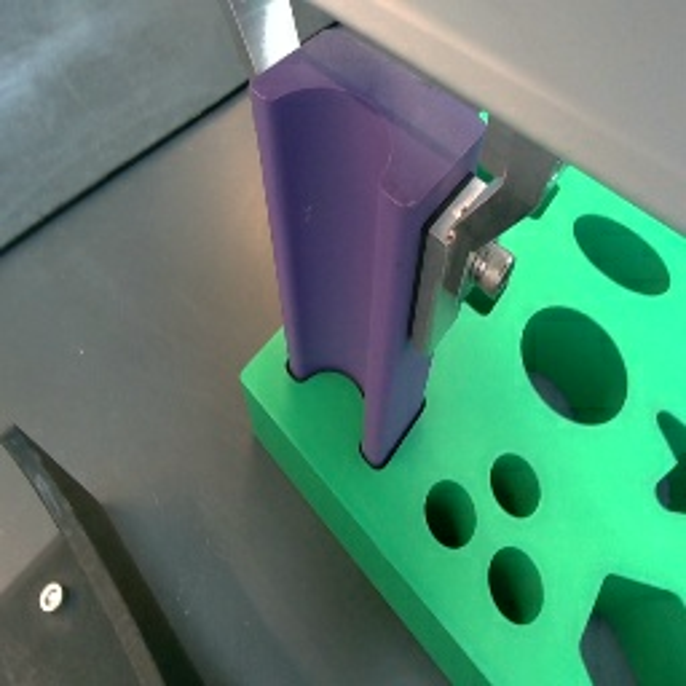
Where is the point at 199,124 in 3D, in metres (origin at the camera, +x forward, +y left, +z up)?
(0.348, 0.114, 0.137)

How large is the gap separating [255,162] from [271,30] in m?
0.208

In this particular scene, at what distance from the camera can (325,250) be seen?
15.0 cm

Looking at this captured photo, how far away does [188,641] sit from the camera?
18.8 centimetres

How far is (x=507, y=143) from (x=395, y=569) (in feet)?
0.391

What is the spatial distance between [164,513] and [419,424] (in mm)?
132

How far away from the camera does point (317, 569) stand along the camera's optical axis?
202 mm

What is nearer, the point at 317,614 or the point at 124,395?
the point at 317,614

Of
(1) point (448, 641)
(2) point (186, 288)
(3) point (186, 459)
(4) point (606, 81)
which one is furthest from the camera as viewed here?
(2) point (186, 288)

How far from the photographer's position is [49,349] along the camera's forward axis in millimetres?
250

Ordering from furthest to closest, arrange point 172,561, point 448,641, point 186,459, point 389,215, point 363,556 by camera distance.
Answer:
1. point 186,459
2. point 172,561
3. point 363,556
4. point 448,641
5. point 389,215

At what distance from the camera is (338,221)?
14.0 centimetres

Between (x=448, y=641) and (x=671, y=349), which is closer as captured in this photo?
(x=448, y=641)

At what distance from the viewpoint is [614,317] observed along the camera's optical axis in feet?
0.698

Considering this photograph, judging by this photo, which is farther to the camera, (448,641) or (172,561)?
(172,561)

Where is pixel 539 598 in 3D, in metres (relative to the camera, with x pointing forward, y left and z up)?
(0.157, -0.078, -0.073)

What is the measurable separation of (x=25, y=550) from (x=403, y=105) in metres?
0.228

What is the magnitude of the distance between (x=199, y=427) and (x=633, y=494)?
209 mm

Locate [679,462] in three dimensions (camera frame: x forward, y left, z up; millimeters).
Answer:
(199, -165, -43)

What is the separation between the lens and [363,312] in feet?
0.525

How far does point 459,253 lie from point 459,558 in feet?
0.315

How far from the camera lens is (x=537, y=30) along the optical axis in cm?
6.1

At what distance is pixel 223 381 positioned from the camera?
0.245 meters
